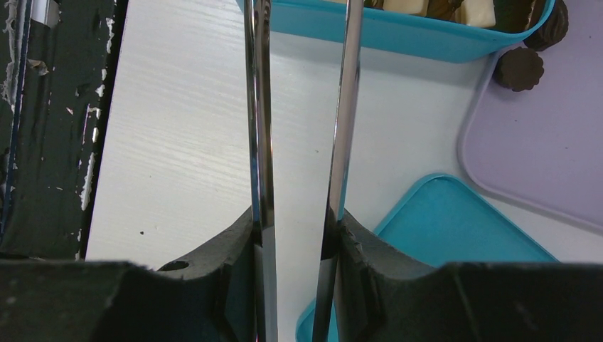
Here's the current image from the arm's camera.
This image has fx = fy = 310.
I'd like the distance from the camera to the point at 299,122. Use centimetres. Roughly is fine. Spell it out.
Twenty-three centimetres

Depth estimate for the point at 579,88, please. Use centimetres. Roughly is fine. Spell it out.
Twenty-two centimetres

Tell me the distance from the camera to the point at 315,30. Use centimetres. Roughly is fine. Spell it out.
Twenty centimetres

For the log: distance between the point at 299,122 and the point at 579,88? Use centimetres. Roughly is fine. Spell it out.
Twenty-one centimetres

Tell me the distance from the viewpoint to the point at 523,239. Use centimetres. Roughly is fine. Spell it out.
Twenty-four centimetres

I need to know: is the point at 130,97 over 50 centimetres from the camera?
No

